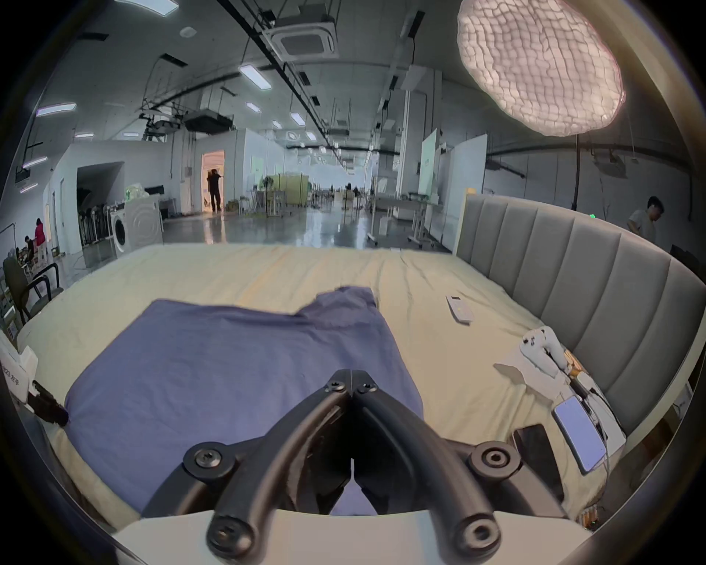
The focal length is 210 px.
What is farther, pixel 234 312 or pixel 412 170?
pixel 412 170

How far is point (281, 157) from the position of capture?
6.379m

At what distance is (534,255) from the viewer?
50.1cm

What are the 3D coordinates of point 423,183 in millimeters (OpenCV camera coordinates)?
(1416, -2004, 3767)

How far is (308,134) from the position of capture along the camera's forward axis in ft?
20.146

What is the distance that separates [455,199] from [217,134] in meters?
7.701

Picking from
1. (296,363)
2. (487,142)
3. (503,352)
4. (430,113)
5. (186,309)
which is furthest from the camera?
(430,113)

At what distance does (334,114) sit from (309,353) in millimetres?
8390

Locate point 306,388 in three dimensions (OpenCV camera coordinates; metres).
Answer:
(-0.071, 0.161, 0.286)

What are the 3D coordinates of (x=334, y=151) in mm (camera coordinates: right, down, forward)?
(-642, -4488, 6232)

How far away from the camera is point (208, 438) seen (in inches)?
7.01

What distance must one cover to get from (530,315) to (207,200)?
332.10 inches

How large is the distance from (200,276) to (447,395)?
776mm

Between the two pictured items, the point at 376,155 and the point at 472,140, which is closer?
the point at 472,140

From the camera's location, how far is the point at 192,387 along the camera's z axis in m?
0.241

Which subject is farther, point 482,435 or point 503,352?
point 503,352

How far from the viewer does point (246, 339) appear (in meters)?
0.367

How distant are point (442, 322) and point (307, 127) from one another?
810.1 centimetres

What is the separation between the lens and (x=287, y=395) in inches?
10.70

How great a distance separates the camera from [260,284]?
1.914 ft

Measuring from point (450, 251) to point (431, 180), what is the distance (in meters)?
1.381

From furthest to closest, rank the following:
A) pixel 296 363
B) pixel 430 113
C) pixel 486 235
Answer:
pixel 430 113 > pixel 486 235 > pixel 296 363

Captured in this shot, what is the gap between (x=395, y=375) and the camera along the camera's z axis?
12.32 inches
